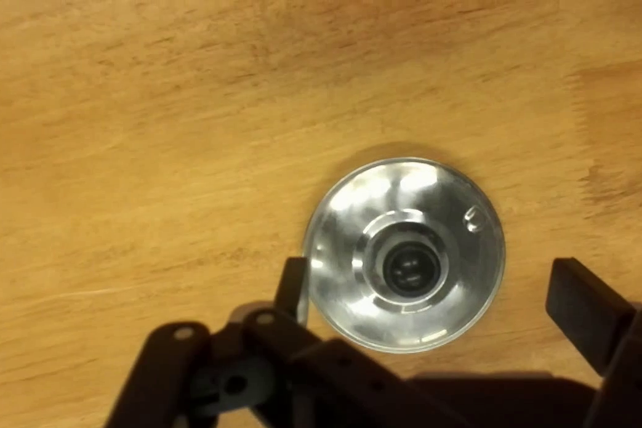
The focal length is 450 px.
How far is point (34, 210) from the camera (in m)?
0.214
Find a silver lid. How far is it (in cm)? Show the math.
Pixel: (405, 244)
Edges: (304, 255), (504, 255)
Apparent size = 504 - 304 = 200 px
Actual size ≈ 9.3 cm
Depth = focal length · actual size / apparent size = 450 · 9.3 / 200 = 20.9 cm
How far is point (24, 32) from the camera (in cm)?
19.9
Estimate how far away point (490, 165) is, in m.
0.209
